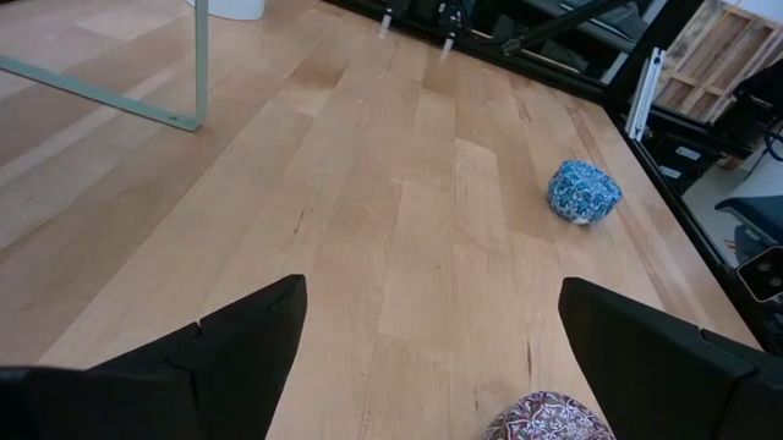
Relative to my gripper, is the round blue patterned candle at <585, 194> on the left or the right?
right
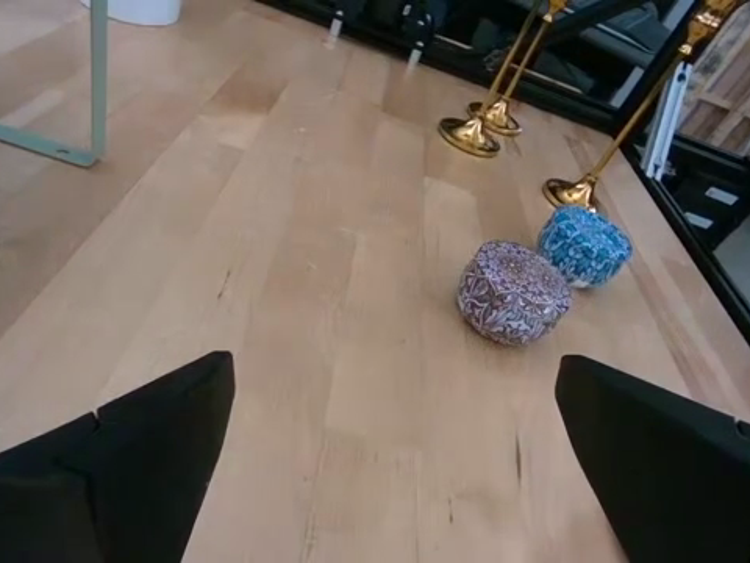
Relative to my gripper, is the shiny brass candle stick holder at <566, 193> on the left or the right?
right
